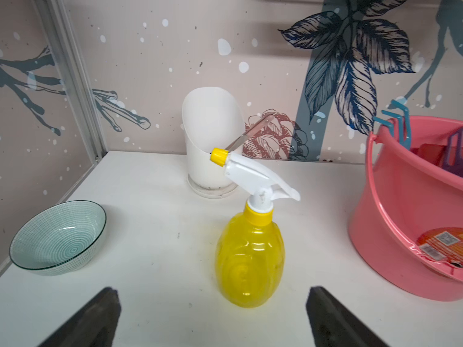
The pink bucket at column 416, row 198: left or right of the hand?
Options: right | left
right

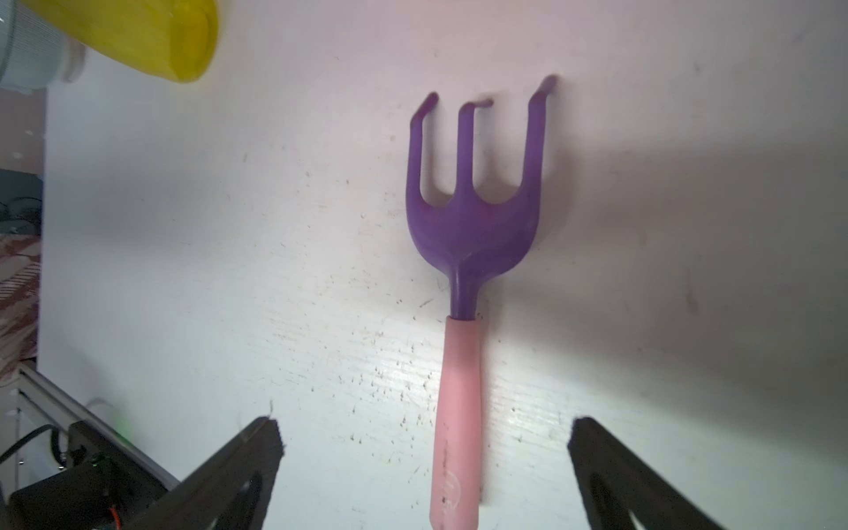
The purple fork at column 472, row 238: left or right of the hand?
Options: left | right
right

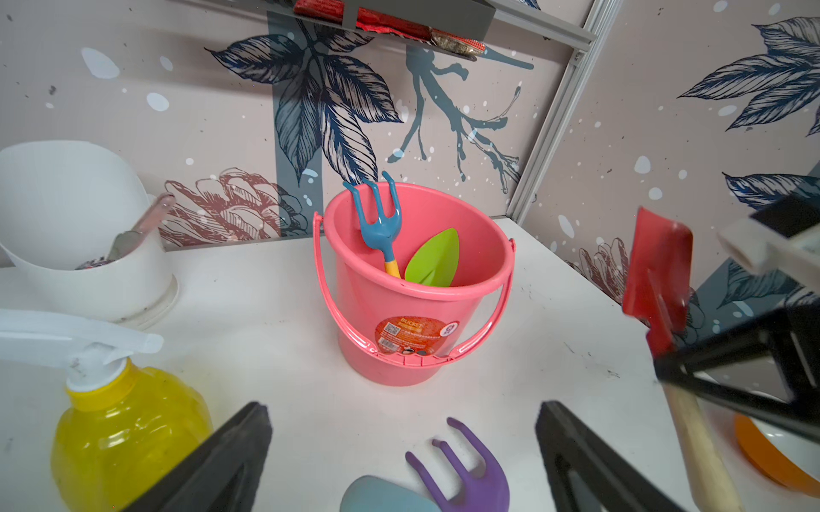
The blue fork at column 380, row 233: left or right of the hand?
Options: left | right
left

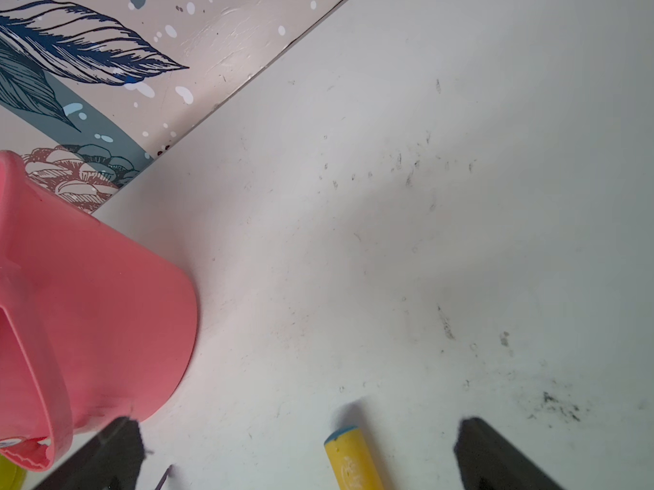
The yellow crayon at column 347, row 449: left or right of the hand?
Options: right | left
right

